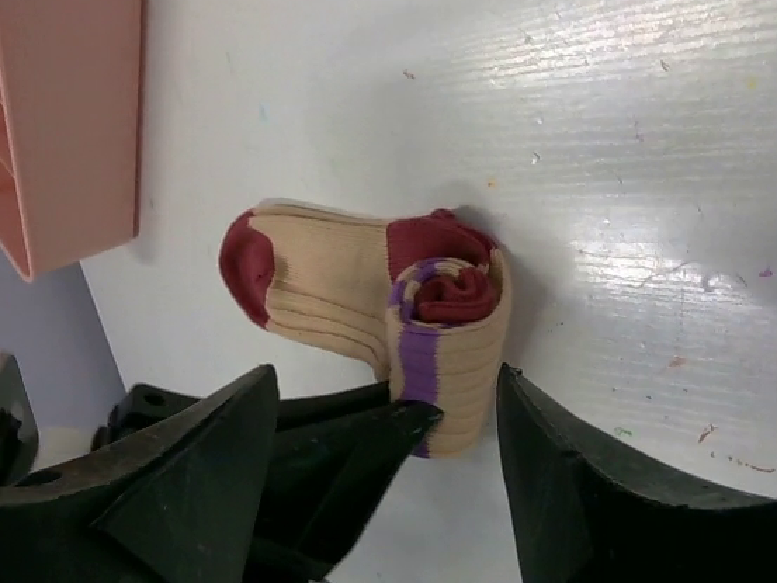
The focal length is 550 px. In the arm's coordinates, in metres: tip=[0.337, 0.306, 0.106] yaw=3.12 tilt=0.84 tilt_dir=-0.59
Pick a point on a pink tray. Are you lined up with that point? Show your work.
Pink tray: pixel (42, 52)
Going straight down, the gripper lands at: (557, 283)
Gap right in the image ≈ -0.277 m
Gap up in the image ≈ 0.077 m
Image right, in the arm's axes = (cos(yaw), sin(yaw)) = (cos(3.12), sin(3.12)) = (-1.000, 0.022)
Image up, in the arm's axes = (-sin(yaw), cos(yaw)) = (-0.022, -1.000)
Move = gap right × image right + gap up × image up = -0.277 × (-1.000, 0.022) + 0.077 × (-0.022, -1.000) = (0.275, -0.083) m
New position = tip + move = (0.337, 0.306) + (0.275, -0.083) = (0.612, 0.223) m
Distance to move = √(0.275² + (-0.083)²) = 0.287 m
Lined up (within 0.02 m)? 0.287 ≥ 0.02, so no
